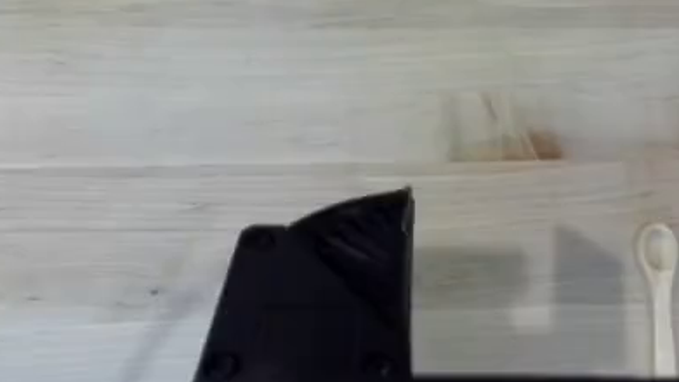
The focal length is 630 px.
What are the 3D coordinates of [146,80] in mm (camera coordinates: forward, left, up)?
(414, 120, 70)

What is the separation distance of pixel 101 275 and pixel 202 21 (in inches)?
6.64

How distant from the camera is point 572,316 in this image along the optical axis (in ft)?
1.238

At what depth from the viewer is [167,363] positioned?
38.3cm

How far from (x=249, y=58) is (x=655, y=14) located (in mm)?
277

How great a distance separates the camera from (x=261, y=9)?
0.420 m

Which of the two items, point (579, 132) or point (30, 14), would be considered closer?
point (579, 132)

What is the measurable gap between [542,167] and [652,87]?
0.095 metres

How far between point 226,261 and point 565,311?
20.8cm

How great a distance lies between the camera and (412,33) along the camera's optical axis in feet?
1.355

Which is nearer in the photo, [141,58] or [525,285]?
[525,285]

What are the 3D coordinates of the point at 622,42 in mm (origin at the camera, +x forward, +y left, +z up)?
(405, -192, 101)

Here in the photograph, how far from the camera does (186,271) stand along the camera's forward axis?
0.392 meters

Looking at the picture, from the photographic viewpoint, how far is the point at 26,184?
0.406 m

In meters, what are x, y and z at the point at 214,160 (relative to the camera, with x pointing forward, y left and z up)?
(0.404, 0.076, 0.019)

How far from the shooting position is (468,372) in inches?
14.81

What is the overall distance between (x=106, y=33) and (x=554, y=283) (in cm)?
32.5

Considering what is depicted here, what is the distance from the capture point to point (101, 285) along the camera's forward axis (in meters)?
0.393

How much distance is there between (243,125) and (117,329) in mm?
139

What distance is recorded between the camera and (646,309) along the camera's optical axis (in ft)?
1.233

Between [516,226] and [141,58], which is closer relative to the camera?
[516,226]
